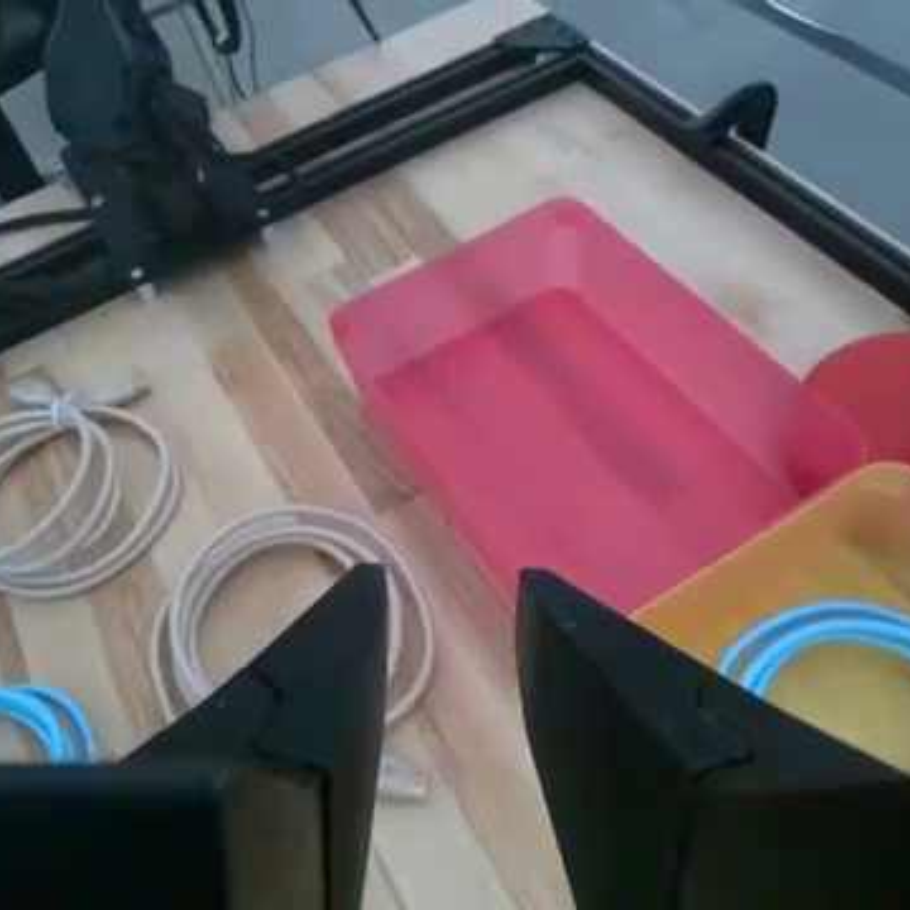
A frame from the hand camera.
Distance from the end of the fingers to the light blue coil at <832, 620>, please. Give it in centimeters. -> 35.1 cm
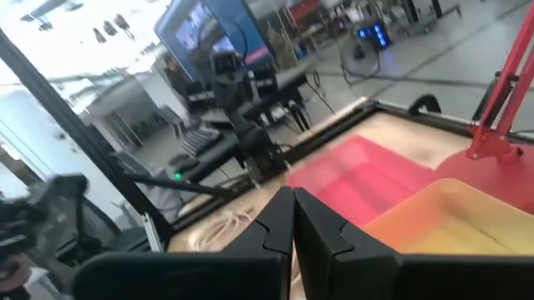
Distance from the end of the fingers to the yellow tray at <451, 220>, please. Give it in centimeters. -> 37.0 cm
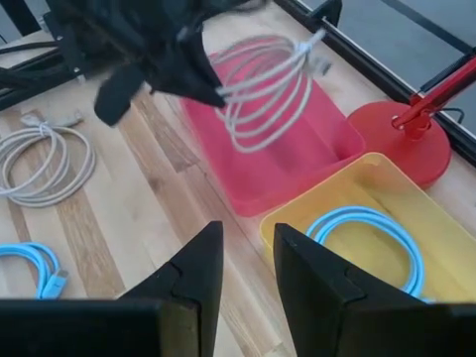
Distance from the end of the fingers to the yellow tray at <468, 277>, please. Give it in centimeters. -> 39.3 cm
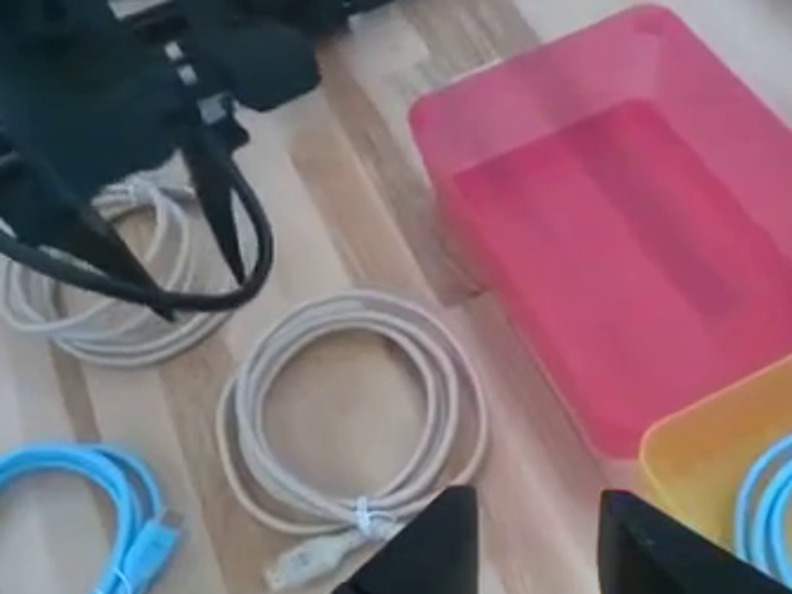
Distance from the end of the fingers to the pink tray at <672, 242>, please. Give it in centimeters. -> 41.3 cm
